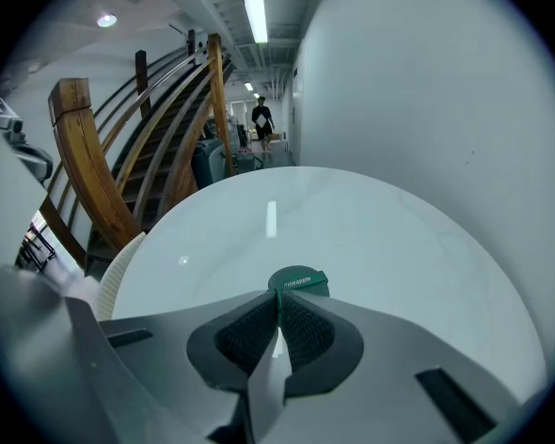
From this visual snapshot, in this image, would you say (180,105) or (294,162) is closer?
(180,105)

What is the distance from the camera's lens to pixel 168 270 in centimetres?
13.9

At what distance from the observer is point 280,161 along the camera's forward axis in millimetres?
3172

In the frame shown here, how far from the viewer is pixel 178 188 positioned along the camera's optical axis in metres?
1.172

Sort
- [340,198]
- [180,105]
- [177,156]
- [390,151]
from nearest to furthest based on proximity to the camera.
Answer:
[340,198], [390,151], [177,156], [180,105]

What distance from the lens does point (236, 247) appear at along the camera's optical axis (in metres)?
0.166

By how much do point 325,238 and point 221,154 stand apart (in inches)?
79.36

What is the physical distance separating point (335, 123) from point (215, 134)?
1.954 meters

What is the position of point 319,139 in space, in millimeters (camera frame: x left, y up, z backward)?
(-402, 799, -1233)

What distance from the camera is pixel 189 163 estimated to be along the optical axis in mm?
1328

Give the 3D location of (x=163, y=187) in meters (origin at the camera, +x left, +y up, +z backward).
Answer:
(1.012, 0.303, -1.051)

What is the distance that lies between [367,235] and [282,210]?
0.418 feet

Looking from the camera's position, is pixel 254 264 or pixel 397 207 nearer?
pixel 254 264

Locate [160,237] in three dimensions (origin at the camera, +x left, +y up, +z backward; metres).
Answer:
(0.179, -0.024, -0.183)

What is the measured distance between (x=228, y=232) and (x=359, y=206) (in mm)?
213

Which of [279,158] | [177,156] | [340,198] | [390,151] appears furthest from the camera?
[279,158]

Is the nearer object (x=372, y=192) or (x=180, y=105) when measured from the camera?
(x=372, y=192)

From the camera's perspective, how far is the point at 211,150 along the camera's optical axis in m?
1.534

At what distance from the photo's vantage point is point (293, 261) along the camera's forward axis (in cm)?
14.7

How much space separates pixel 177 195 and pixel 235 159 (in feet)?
4.716

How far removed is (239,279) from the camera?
132mm

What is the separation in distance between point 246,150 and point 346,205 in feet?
8.102

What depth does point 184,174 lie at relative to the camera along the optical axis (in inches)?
49.72
